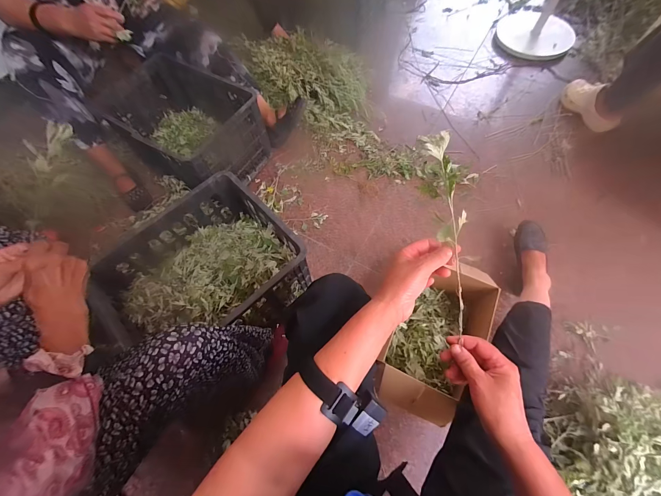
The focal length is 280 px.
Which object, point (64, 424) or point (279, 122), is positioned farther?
point (279, 122)

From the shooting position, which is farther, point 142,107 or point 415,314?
point 142,107

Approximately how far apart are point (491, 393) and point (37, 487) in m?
0.500

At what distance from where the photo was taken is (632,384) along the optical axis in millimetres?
698

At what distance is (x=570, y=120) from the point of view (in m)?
1.102

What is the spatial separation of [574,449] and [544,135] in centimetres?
101.3

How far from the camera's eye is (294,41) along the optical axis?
1139 mm

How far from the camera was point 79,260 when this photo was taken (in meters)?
0.403

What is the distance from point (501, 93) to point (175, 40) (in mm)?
1280

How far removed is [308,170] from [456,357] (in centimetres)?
84.5

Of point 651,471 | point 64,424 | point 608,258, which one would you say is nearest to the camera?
point 64,424

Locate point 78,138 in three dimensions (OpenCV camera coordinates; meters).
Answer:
(-0.781, -0.338, 0.860)

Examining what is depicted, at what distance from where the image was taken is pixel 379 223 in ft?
3.146

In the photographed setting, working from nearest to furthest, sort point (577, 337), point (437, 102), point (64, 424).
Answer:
point (64, 424) → point (577, 337) → point (437, 102)

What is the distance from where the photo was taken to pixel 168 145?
1025mm

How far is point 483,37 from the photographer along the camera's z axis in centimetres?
129.9

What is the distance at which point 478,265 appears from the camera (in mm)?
857

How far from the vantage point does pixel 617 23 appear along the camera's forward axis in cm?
121.6

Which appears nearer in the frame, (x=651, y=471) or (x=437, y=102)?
(x=651, y=471)

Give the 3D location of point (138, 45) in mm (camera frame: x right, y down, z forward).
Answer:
(-644, -680, 931)

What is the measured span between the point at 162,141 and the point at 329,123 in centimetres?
63.8

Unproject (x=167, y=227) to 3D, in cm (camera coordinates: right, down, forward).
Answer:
(-43.0, -5.4, 73.1)

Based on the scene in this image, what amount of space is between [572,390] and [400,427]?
0.431 m
